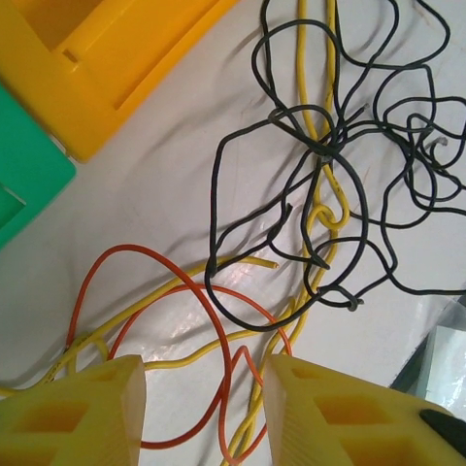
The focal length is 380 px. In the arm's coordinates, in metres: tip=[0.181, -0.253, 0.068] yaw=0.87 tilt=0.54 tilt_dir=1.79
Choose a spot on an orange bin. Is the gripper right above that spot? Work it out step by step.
Orange bin: pixel (82, 62)
Going straight down, the gripper lands at: (156, 322)
Offset right in the picture: about -0.026 m
Offset up in the picture: about 0.073 m
Picture right, in the arm's axes = (cos(yaw), sin(yaw)) = (cos(0.87), sin(0.87)) = (0.645, 0.764)
Picture up, in the arm's axes = (-sin(yaw), cos(yaw)) = (-0.764, 0.645)
Move = offset right * picture right + offset up * picture up = -0.026 * (0.645, 0.764) + 0.073 * (-0.764, 0.645) = (-0.073, 0.027) m
New position = tip + move = (0.181, -0.253) + (-0.073, 0.027) = (0.108, -0.226) m
Distance to move = sqrt((-0.073)^2 + 0.027^2) = 0.078 m
Lined up (within 0.02 m)? 0.078 >= 0.02, so no
